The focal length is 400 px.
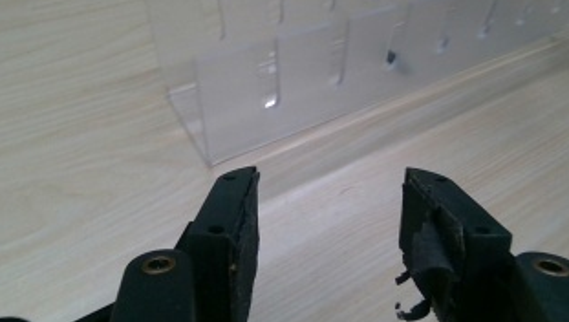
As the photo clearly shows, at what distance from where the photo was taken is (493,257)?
0.235ft

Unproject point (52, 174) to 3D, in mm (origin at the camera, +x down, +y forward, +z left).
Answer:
(7, 202, 116)

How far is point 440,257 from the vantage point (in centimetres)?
7.9

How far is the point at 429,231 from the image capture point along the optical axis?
0.284 feet

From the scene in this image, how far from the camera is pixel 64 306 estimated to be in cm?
16.0

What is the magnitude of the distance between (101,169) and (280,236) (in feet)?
0.32

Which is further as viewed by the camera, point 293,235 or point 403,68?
point 403,68

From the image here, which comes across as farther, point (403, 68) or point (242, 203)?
point (403, 68)

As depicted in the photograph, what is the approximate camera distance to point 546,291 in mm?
60

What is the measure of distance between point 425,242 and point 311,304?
93mm

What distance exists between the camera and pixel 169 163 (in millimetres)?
210

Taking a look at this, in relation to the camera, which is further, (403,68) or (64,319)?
(403,68)

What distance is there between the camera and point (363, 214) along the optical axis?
0.20 metres

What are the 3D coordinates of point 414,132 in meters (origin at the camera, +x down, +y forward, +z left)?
(-0.017, 0.234, -0.077)

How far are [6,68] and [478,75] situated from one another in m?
0.31

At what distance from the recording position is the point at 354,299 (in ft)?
0.55

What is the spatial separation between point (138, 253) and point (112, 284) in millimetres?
16
